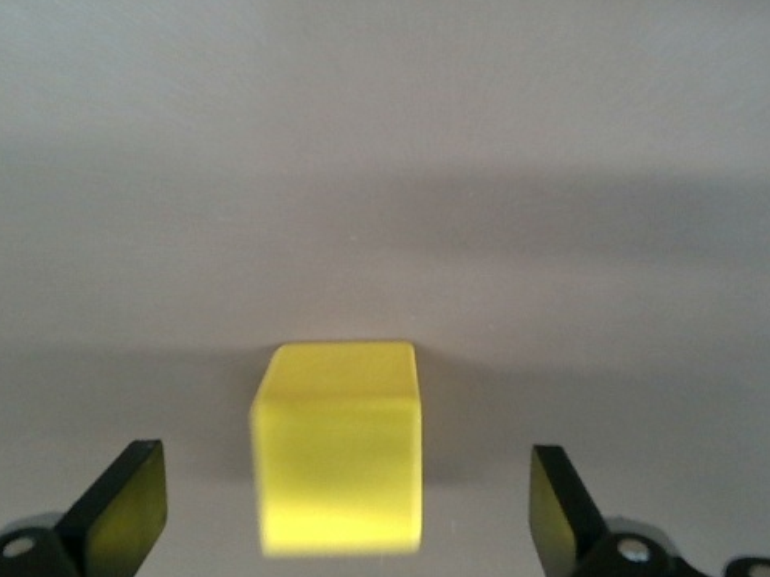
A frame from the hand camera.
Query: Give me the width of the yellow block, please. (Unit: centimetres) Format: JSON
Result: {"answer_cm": 5.0}
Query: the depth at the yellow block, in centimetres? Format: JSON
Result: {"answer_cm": 18.5}
